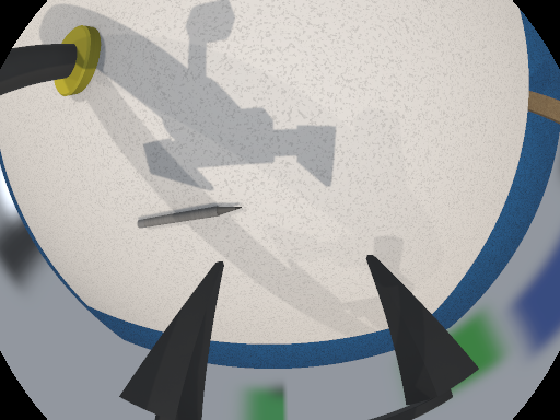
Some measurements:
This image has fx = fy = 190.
Prompt: i need the depth for the marker at pixel [186, 216]
Report lengths in m.
Response: 0.198 m

Prompt: i need the depth for the spot at pixel [109, 189]
Report lengths in m.
Response: 0.188 m

Prompt: i need the depth for the spot at pixel [251, 2]
Report lengths in m.
Response: 0.096 m

